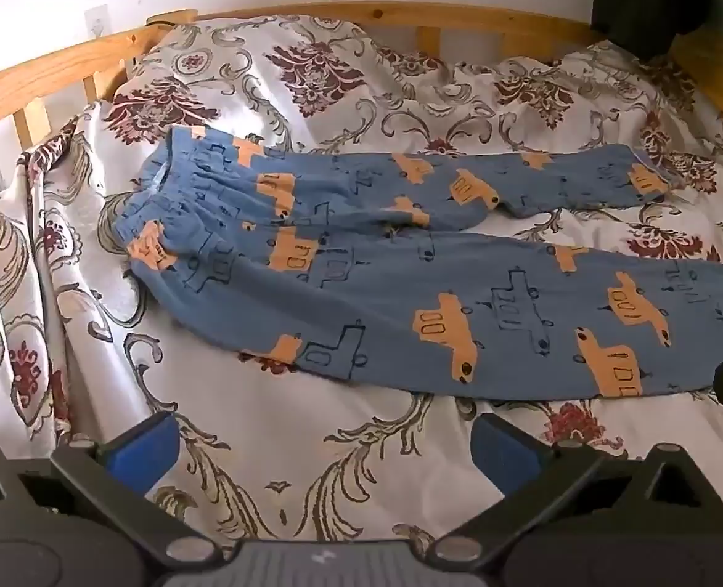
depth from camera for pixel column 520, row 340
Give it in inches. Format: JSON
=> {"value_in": 13}
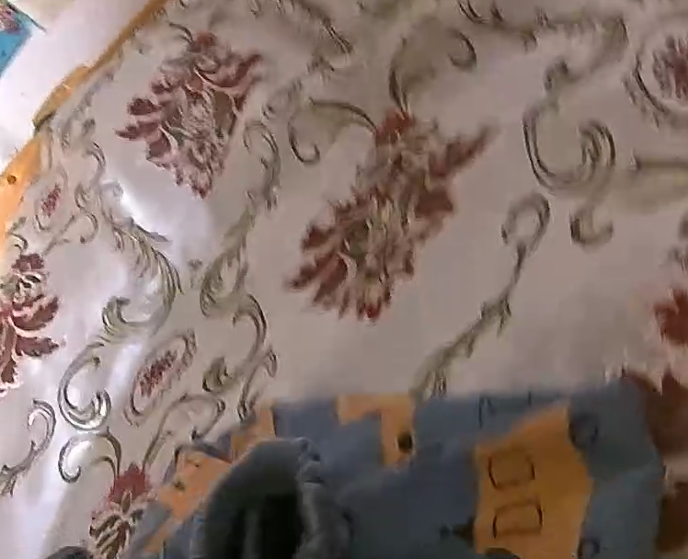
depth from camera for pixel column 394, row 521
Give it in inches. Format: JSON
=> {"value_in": 9}
